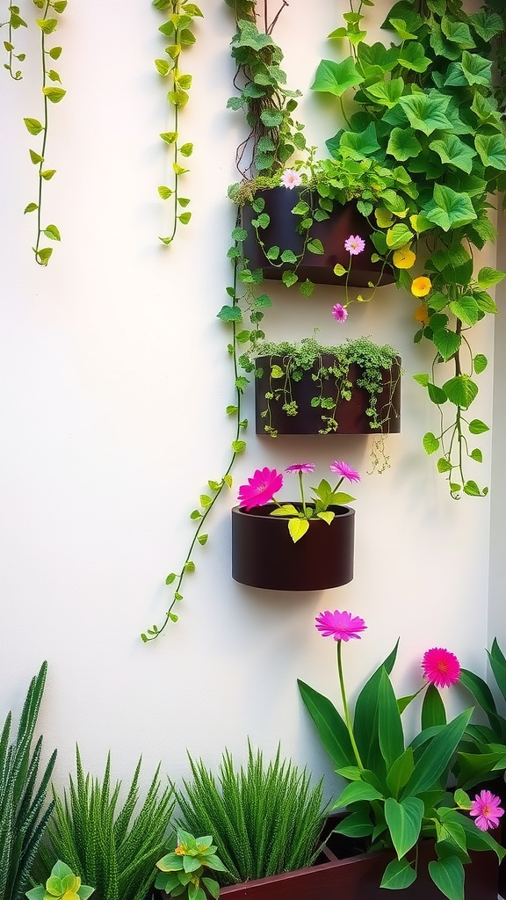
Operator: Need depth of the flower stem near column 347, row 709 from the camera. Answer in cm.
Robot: I'd say 184.1 cm.
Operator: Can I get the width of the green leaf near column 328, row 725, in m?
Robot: Approximately 0.056 m.
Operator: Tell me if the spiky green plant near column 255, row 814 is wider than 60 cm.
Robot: No.
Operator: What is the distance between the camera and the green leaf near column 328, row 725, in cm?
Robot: Approximately 183.6 cm.
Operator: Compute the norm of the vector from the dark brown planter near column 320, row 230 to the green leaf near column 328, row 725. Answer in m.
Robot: Roughly 0.999 m.
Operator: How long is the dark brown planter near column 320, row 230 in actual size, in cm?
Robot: 30.9 cm.
